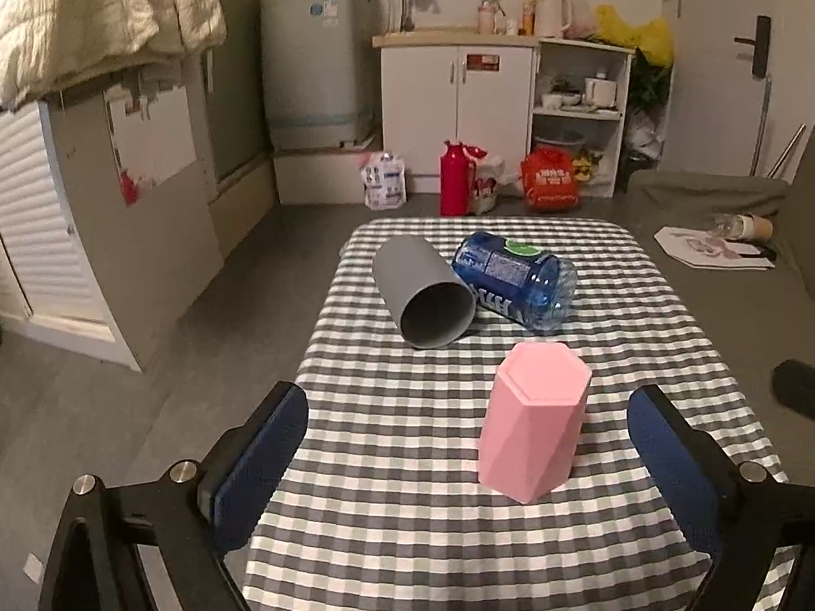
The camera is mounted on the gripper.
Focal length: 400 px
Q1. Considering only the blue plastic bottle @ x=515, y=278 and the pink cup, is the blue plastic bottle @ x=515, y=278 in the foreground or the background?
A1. the background

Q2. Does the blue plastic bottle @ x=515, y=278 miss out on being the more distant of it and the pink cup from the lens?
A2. no

